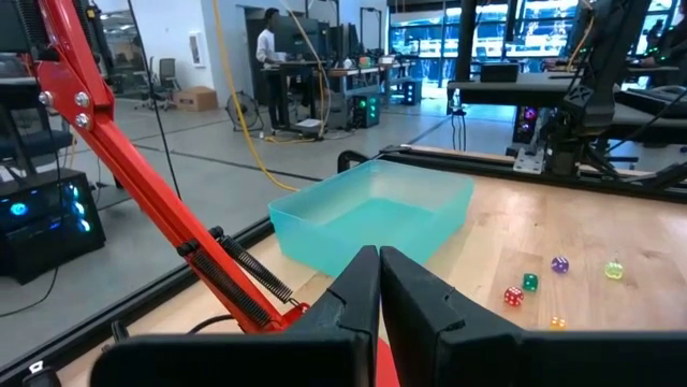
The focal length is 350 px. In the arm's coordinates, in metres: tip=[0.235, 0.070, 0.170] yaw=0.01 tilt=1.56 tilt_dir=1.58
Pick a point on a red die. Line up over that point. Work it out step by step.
Red die: at (513, 296)
Going straight down, the gripper lands: below the picture
Offset right in the picture ≈ 0.160 m
Offset up in the picture ≈ 0.201 m
Picture right, in the arm's axes = (cos(yaw), sin(yaw)) = (cos(0.01), sin(0.01)) = (1.000, 0.010)
Picture up, in the arm's axes = (-sin(yaw), cos(yaw)) = (-0.010, 1.000)
Move = offset right · picture right + offset up · picture up = 0.160 · (1.000, 0.010) + 0.201 · (-0.010, 1.000) = (0.158, 0.203) m
New position = tip + move = (0.235, 0.070) + (0.158, 0.203) = (0.393, 0.273) m
Distance to move = √(0.158² + 0.203²) = 0.257 m
Lined up before moving (within 0.02 m)? 0.257 ≥ 0.02, so no
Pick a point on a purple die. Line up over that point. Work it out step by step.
Purple die: at (559, 263)
Going straight down, the gripper lands: below the picture
Offset right in the picture ≈ 0.237 m
Offset up in the picture ≈ 0.256 m
Picture right, in the arm's axes = (cos(yaw), sin(yaw)) = (cos(0.01), sin(0.01)) = (1.000, 0.010)
Picture up, in the arm's axes = (-sin(yaw), cos(yaw)) = (-0.010, 1.000)
Move = offset right · picture right + offset up · picture up = 0.237 · (1.000, 0.010) + 0.256 · (-0.010, 1.000) = (0.234, 0.258) m
New position = tip + move = (0.235, 0.070) + (0.234, 0.258) = (0.469, 0.328) m
Distance to move = √(0.234² + 0.258²) = 0.348 m
Lined up before moving (within 0.02 m)? 0.348 ≥ 0.02, so no
